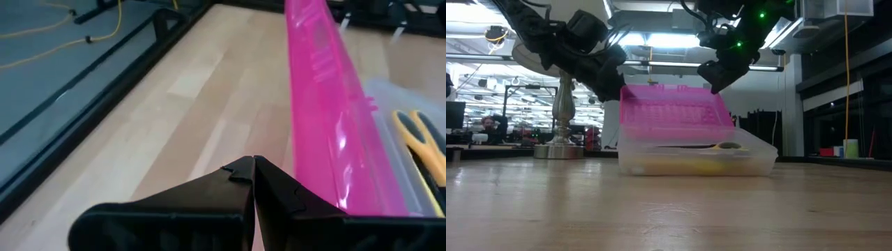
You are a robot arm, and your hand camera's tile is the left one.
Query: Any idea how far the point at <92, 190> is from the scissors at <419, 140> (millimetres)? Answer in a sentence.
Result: The segment joining the point at <92, 190> and the scissors at <419, 140> has a length of 382 mm.
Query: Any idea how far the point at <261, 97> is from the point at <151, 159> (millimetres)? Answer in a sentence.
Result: The segment joining the point at <261, 97> and the point at <151, 159> has a length of 179 mm.
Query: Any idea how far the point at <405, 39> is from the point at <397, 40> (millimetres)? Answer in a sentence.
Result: The segment joining the point at <405, 39> and the point at <397, 40> has a length of 18 mm.
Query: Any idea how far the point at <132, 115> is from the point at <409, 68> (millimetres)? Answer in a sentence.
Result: The segment joining the point at <132, 115> and the point at <409, 68> has a length of 469 mm.
